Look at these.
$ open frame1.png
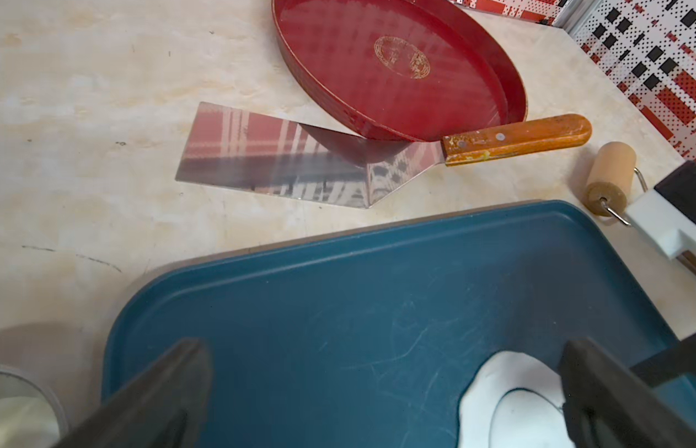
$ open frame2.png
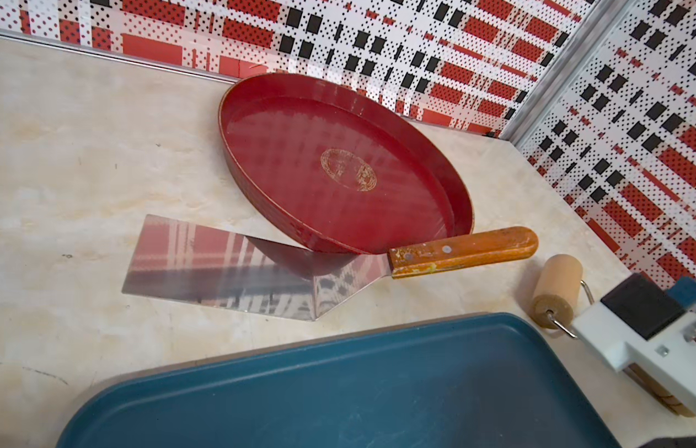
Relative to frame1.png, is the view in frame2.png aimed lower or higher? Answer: higher
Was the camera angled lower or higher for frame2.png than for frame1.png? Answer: higher
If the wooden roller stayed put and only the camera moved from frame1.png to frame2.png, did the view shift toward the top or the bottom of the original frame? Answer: the top
